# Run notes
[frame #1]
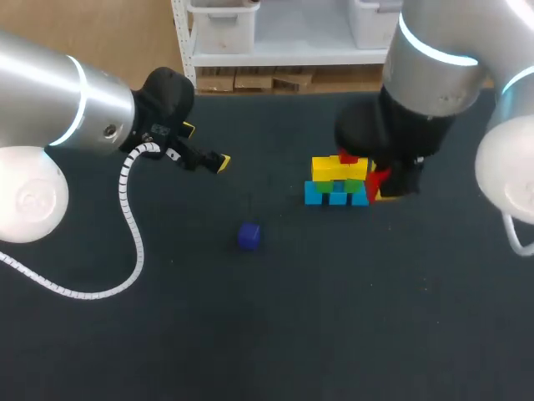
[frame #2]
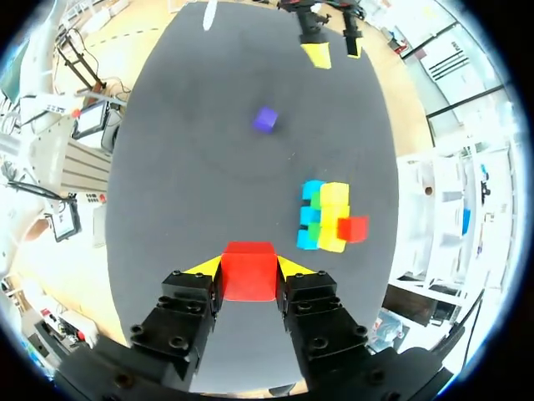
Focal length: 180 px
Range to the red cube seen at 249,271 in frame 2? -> 86 millimetres
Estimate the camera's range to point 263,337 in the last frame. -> 273 millimetres
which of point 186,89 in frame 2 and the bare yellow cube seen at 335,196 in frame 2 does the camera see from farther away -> point 186,89 in frame 2
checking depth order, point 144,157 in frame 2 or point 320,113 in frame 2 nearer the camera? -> point 144,157 in frame 2
